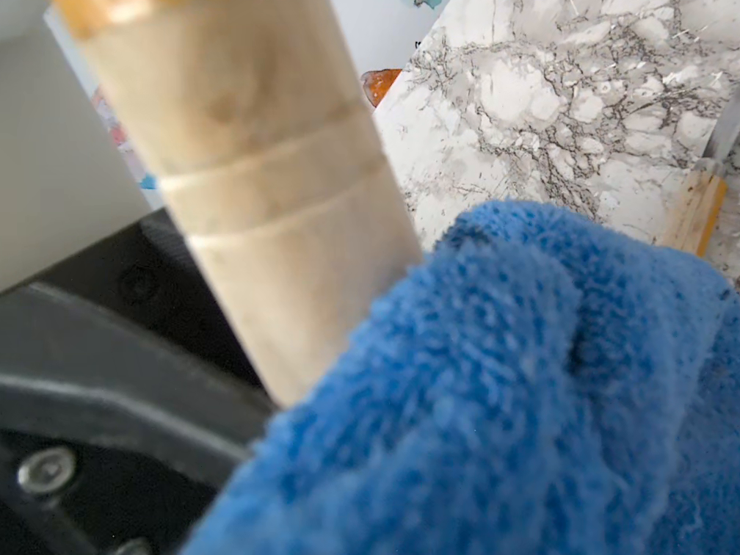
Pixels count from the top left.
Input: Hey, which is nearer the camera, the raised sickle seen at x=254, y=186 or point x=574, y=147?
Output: The raised sickle seen at x=254, y=186
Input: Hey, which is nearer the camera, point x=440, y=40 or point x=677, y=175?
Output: Point x=677, y=175
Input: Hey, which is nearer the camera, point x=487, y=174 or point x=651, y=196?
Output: Point x=651, y=196
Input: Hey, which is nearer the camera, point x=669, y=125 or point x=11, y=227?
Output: Point x=11, y=227
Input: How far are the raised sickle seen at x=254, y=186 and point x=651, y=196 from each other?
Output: 27.4 centimetres
